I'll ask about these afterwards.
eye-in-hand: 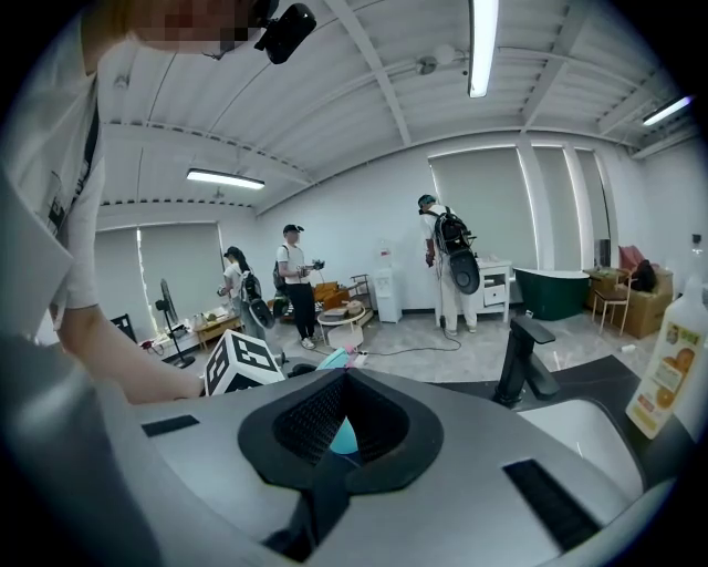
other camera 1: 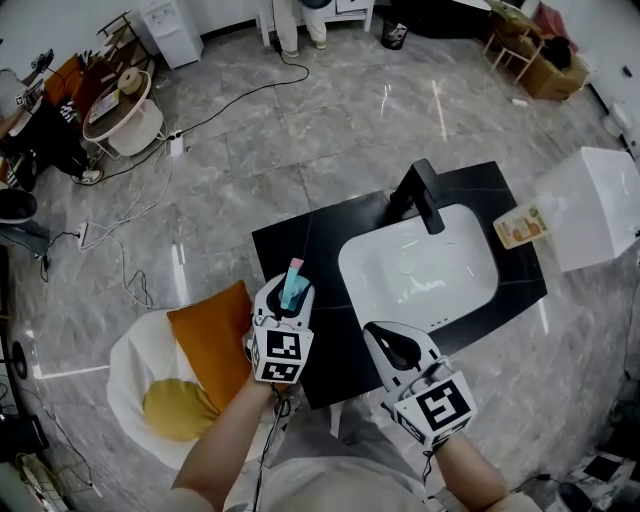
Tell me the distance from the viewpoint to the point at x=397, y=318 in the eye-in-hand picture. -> 2.60 meters
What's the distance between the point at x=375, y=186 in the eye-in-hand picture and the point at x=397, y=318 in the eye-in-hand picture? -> 2.18 meters
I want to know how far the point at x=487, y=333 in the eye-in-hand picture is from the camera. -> 1.67 meters
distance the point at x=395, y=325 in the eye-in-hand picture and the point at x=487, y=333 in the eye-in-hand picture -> 1.28 meters
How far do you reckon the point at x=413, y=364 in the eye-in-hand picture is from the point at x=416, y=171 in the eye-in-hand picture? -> 2.69 meters
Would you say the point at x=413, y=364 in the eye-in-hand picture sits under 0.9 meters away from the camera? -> no
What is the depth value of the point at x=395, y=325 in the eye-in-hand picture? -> 2.50 meters
